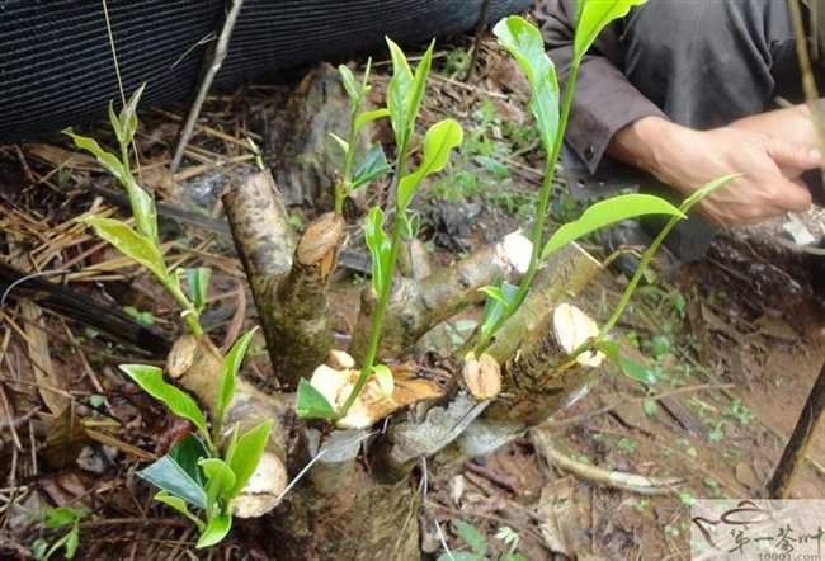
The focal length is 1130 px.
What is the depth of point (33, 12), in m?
1.127
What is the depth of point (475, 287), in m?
1.001
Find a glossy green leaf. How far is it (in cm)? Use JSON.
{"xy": [608, 217], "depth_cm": 77.6}
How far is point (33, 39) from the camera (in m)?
1.145
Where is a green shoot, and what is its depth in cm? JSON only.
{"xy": [406, 189], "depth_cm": 75.5}
